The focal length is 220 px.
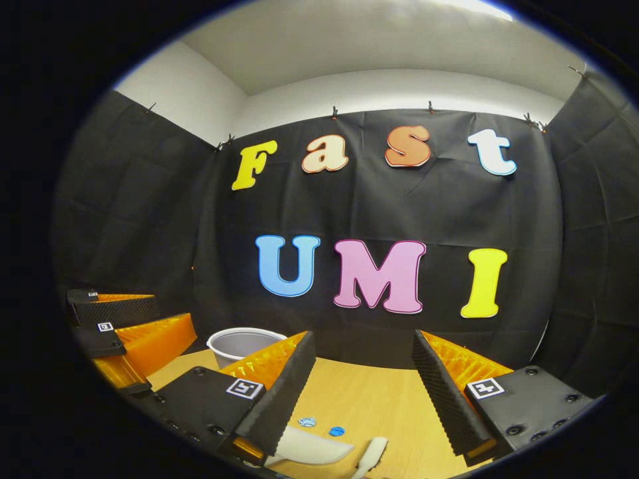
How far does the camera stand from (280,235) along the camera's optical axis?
3.542ft

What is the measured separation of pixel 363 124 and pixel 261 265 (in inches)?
40.23

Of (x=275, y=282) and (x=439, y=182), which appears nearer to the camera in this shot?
(x=439, y=182)

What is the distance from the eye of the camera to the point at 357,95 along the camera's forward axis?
120.0 centimetres

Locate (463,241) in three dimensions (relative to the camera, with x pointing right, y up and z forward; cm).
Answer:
(56.0, -0.8, 70.4)

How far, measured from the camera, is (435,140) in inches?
31.91

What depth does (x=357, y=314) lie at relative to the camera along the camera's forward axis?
879 mm

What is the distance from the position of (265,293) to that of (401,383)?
32.89 inches

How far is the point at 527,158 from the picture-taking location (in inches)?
22.04

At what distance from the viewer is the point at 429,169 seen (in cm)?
80.4

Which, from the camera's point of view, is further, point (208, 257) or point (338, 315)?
point (208, 257)

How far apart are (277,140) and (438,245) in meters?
1.153

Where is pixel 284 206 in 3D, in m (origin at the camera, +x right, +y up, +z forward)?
(-0.183, 0.190, 1.083)

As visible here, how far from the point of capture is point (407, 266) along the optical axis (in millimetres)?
797

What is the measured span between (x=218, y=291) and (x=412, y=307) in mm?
1147

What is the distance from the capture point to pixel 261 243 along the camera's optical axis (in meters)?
1.125

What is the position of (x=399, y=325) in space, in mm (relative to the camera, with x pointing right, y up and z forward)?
(321, -416, 791)

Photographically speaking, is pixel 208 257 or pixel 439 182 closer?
pixel 439 182

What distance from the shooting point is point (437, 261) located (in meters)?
0.746

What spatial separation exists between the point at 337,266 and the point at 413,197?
474mm

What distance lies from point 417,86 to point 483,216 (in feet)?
3.861
